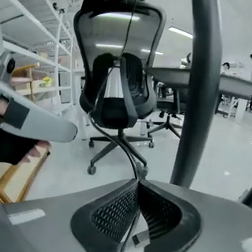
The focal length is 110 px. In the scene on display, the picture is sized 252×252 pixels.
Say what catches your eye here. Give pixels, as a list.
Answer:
- cable (130, 158)

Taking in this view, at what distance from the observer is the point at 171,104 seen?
3.384ft

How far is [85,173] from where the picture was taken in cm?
76.3

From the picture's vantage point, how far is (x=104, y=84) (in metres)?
0.562

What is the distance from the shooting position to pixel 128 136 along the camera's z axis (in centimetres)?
101.3

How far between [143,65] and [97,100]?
33.0cm

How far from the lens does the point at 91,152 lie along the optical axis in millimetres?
1005

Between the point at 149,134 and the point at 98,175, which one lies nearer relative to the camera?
the point at 98,175

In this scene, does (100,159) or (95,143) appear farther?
(95,143)

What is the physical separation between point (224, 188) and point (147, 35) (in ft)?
3.669

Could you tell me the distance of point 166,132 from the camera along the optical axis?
1.386 metres

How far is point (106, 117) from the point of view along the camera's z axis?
0.620 m

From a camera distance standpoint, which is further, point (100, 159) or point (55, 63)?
point (55, 63)

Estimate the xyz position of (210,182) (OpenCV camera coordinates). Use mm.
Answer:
(610, 427, 607)

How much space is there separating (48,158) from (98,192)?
1106 millimetres

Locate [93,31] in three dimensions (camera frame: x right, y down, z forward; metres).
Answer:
(-0.198, -0.523, 0.484)

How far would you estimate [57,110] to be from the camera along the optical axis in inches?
81.29

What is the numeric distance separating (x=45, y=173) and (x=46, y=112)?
928 millimetres
